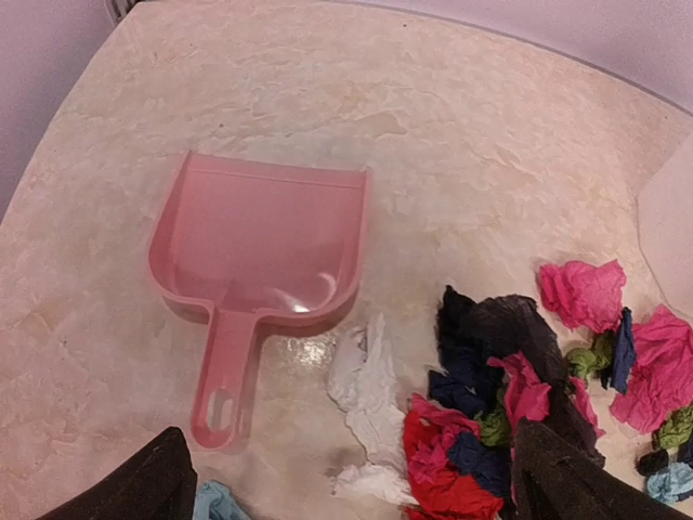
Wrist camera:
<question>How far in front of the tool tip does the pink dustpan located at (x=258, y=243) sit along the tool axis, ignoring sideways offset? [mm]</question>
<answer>177 mm</answer>
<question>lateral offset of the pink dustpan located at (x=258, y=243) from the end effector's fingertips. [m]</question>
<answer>left 0.062 m</answer>
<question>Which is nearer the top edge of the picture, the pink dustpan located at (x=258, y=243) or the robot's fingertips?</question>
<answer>the pink dustpan located at (x=258, y=243)</answer>
